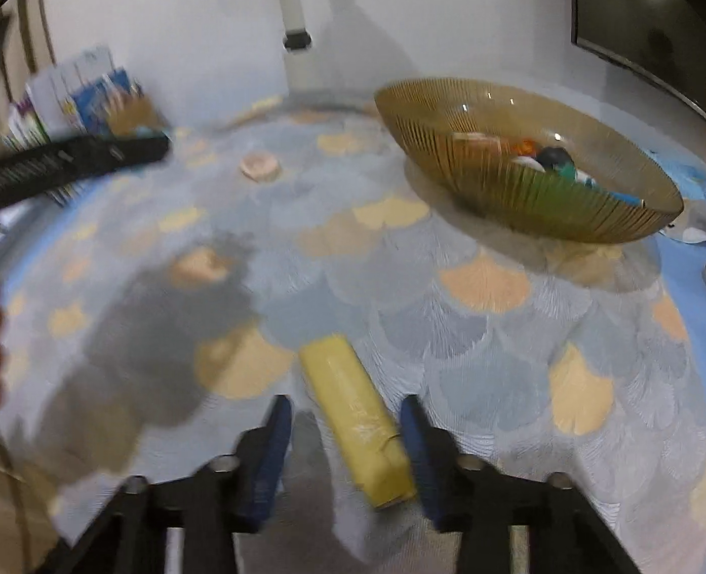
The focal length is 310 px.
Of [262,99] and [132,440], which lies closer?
[132,440]

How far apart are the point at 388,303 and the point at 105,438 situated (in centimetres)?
18.2

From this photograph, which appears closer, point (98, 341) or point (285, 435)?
point (285, 435)

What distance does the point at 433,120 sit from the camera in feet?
0.920

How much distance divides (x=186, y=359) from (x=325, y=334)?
0.266ft

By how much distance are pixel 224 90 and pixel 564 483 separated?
0.632 m

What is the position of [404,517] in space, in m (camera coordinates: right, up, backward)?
(0.021, -0.086, -0.094)

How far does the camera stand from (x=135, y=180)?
0.380m

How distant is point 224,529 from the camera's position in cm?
4.7

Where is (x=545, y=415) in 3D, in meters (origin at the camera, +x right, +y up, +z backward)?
(0.089, -0.056, -0.114)

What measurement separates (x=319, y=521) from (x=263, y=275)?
14.5 cm

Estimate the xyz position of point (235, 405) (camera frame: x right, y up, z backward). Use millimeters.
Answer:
(-56, -56, -134)

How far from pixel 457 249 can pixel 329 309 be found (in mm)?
91

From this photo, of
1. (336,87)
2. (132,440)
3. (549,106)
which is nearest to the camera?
(132,440)

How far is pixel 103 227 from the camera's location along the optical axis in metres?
0.292

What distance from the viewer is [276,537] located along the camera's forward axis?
3.55 inches

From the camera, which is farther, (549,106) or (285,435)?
(549,106)

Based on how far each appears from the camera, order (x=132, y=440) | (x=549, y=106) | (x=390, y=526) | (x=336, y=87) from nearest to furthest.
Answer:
1. (x=390, y=526)
2. (x=132, y=440)
3. (x=549, y=106)
4. (x=336, y=87)

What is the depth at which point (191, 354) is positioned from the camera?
156 mm

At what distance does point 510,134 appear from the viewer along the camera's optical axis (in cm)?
28.4

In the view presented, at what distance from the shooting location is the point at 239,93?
448 millimetres

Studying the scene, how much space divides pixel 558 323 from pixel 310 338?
0.453 feet

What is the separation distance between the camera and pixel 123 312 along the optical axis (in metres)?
0.186
